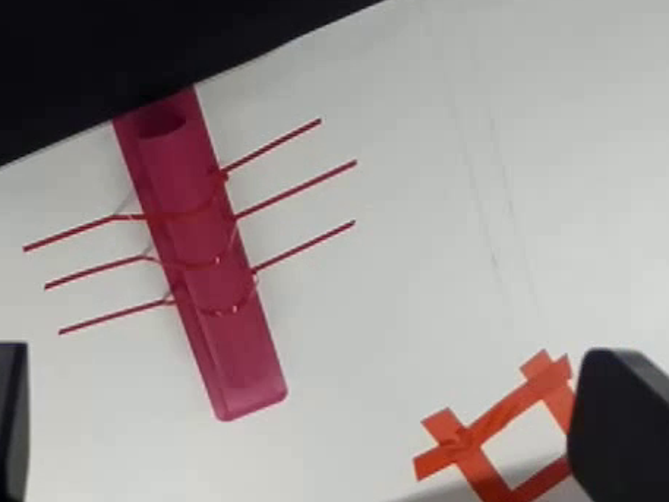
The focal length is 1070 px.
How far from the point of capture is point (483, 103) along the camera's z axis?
1.913ft

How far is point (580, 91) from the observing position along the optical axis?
23.64 inches

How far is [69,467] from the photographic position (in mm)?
584

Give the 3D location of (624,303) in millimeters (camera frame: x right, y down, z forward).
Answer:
(164, 31, 667)

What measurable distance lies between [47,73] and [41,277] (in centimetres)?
10.9

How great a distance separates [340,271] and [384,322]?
0.044 metres

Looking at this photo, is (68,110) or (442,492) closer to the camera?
(68,110)

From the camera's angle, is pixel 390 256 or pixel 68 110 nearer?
pixel 68 110

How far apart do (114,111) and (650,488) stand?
0.399m

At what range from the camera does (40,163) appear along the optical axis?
0.511 m

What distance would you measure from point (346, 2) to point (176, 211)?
5.17 inches

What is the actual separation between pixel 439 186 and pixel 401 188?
0.021 m

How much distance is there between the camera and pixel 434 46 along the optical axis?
1.839ft

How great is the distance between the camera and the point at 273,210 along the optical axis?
0.566 m

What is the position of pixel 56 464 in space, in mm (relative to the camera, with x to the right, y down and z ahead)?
(-155, 121, 580)

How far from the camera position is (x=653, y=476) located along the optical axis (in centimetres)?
15.4

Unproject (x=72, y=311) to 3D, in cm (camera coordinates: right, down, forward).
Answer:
(-13.8, 3.2, 54.8)

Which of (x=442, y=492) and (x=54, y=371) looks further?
(x=442, y=492)

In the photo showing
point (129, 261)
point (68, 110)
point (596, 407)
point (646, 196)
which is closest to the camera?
point (596, 407)

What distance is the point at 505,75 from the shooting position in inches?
22.88

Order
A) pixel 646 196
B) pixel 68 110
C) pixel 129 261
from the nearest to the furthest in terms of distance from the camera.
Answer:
pixel 68 110, pixel 129 261, pixel 646 196

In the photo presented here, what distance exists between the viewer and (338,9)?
1.745 ft

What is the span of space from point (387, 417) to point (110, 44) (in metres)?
0.280
